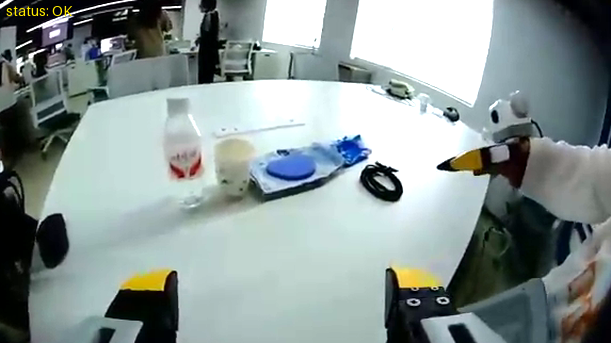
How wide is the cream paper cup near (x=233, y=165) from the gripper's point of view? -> about 0.054 m
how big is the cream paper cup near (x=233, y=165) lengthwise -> about 0.100 m
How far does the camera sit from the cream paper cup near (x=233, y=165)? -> about 0.336 m
